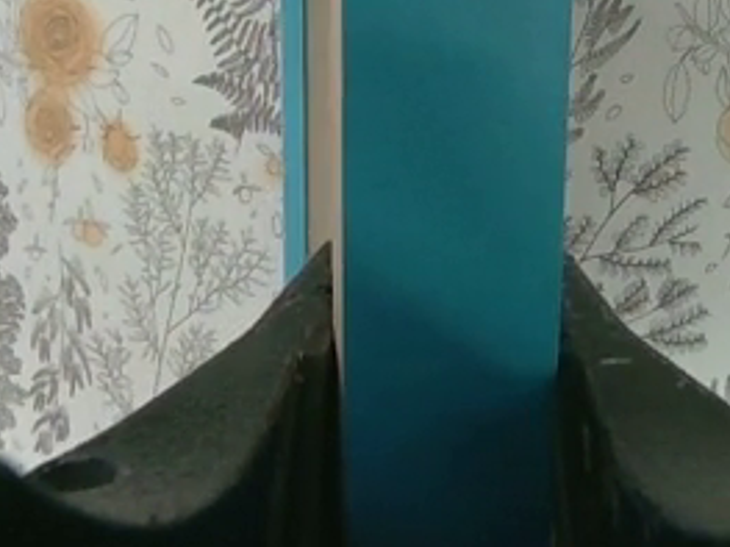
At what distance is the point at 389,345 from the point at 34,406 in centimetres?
48.4

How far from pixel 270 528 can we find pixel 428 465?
0.090 feet

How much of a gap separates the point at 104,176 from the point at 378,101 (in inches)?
16.39

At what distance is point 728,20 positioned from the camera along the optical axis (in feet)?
1.140

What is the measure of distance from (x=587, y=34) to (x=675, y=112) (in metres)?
0.041

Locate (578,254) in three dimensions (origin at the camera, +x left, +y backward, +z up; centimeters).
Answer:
(-7.9, -39.8, 0.7)

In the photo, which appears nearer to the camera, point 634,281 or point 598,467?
point 598,467

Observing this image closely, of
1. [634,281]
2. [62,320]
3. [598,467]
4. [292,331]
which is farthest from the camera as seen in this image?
[62,320]

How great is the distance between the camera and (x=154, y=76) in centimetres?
46.1

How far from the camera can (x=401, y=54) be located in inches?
3.51

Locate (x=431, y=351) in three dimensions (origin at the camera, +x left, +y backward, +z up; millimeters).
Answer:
(-6, -97, -7)

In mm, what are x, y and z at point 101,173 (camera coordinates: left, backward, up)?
(116, -490, 45)

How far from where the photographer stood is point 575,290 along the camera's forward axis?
12.0 cm

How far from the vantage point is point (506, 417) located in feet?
0.326

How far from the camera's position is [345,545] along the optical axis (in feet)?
0.338

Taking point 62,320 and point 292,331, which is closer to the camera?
point 292,331

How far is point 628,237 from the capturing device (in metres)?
0.387

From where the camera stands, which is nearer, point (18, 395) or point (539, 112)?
point (539, 112)

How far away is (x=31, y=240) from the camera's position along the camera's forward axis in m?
0.520

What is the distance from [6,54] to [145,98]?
0.253ft

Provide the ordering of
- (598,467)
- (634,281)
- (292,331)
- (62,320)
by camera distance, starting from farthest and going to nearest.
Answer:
(62,320)
(634,281)
(292,331)
(598,467)

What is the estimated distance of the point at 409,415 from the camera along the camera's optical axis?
99 millimetres

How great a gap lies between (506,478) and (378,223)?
2.7 cm
